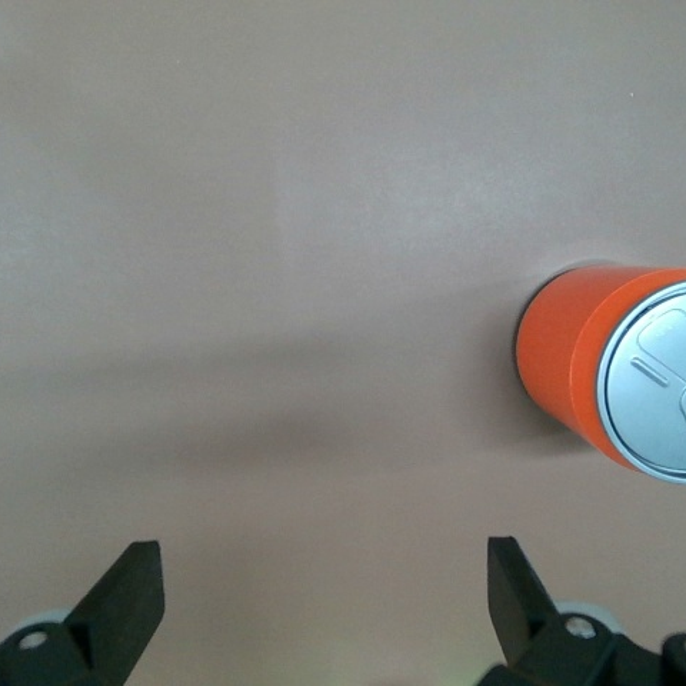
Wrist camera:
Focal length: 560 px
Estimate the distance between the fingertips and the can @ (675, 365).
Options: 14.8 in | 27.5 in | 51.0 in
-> 14.8 in
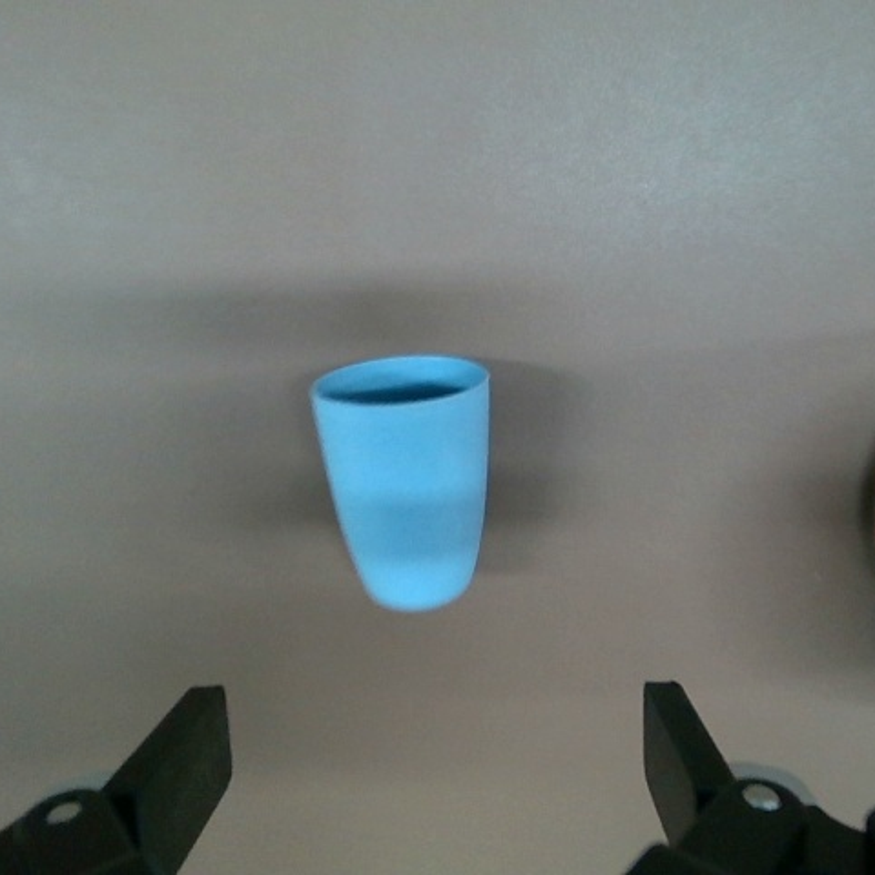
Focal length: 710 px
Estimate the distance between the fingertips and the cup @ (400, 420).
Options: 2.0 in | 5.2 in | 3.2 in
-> 5.2 in
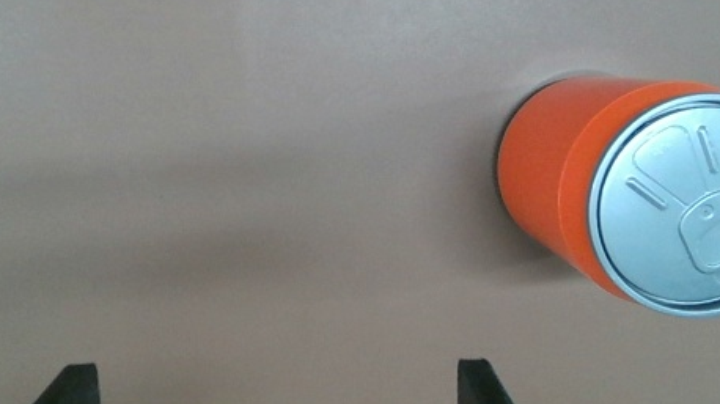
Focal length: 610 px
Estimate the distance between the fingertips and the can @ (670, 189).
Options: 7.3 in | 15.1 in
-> 15.1 in
